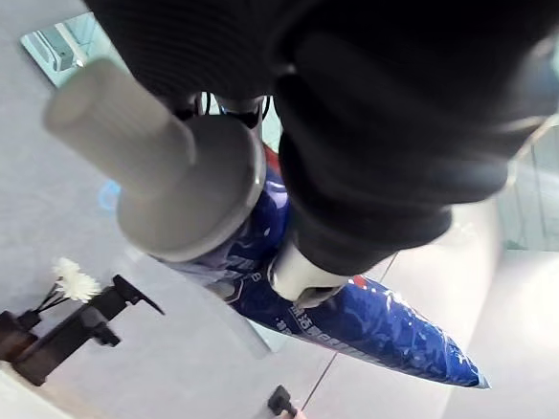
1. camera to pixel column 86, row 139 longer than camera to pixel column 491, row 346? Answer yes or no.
no
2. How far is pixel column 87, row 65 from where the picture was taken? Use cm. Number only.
7.1
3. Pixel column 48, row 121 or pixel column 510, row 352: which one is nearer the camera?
pixel column 48, row 121
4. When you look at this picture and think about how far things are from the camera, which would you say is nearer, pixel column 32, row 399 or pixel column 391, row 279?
pixel column 32, row 399
